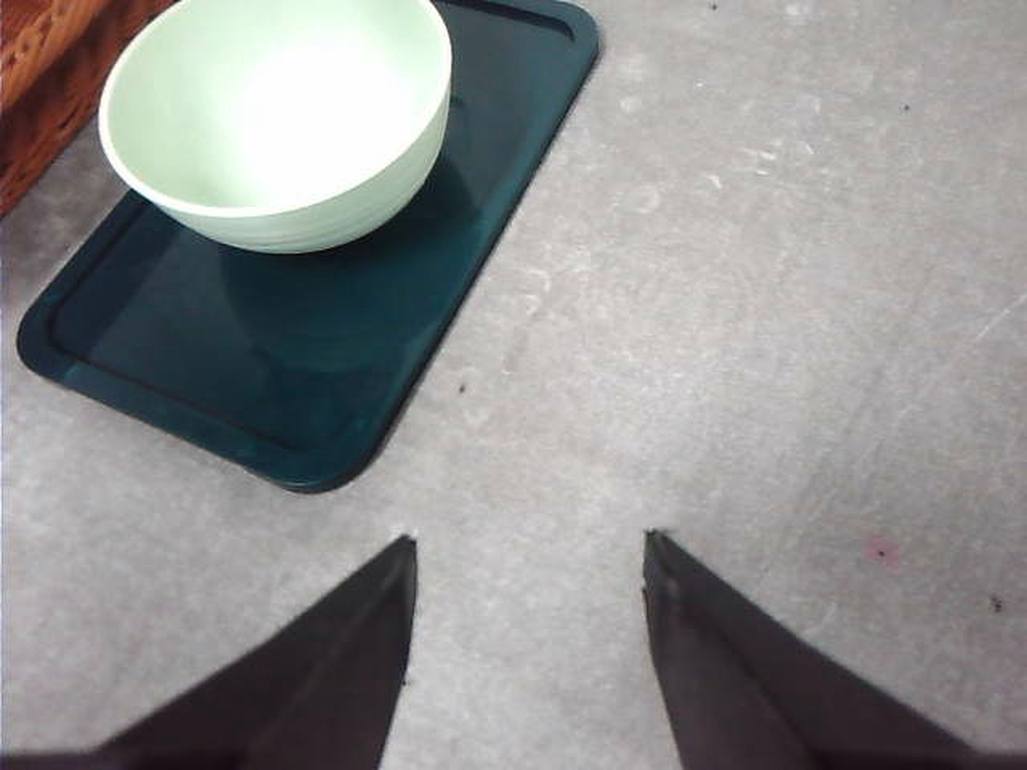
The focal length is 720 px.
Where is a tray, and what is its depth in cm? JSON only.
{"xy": [283, 364], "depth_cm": 28.5}
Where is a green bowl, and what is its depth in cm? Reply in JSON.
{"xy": [280, 124], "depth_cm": 32.3}
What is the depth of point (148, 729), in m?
0.07
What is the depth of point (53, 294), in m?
0.30
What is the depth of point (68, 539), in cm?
26.2
